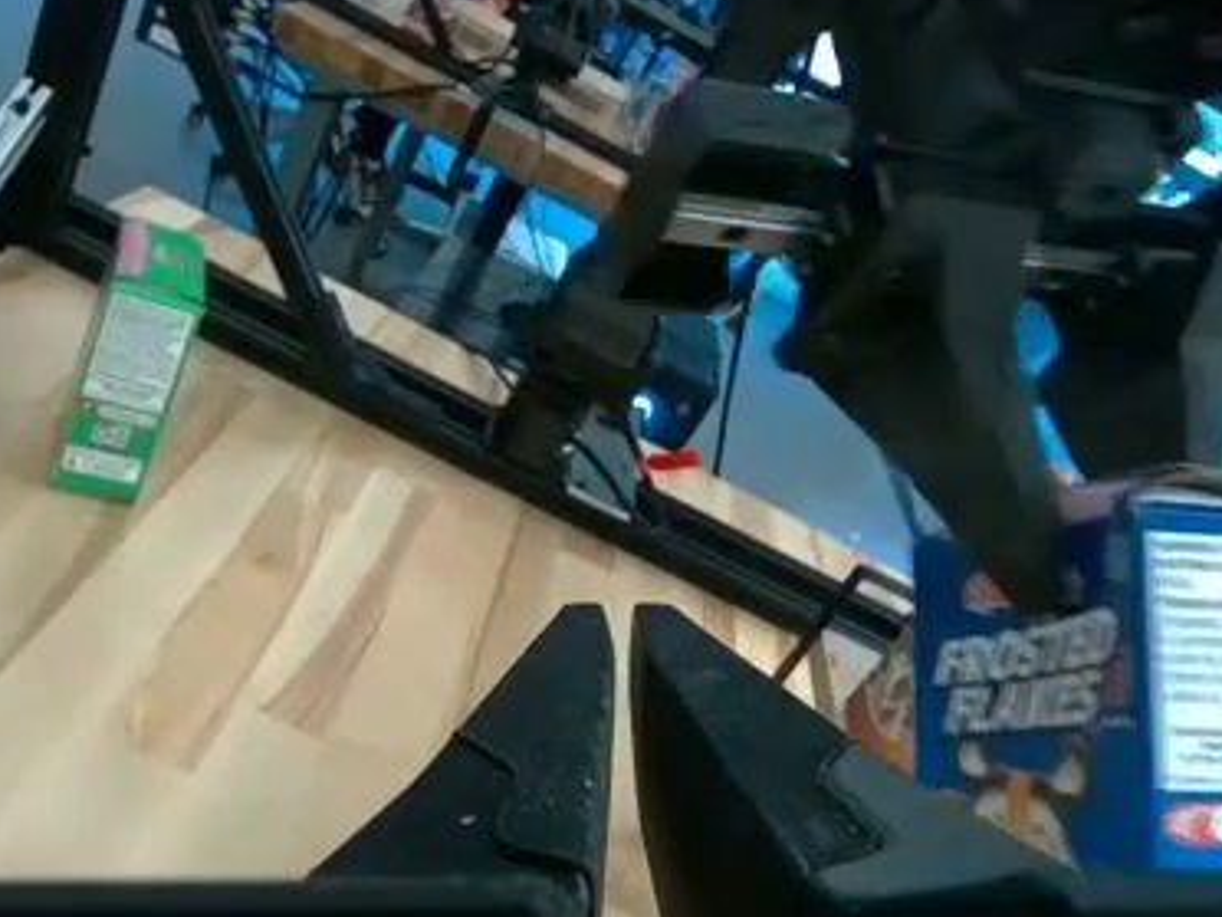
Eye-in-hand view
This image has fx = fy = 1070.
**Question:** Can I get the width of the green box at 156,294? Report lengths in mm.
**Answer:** 42 millimeters

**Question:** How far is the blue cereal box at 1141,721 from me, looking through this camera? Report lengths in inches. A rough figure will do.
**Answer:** 7 inches

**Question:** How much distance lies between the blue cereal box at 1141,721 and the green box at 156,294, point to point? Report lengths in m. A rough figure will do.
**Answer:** 0.43 meters

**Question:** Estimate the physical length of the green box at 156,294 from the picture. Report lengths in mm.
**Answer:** 136 millimeters

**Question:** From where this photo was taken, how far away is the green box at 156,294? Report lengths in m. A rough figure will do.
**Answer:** 0.48 meters

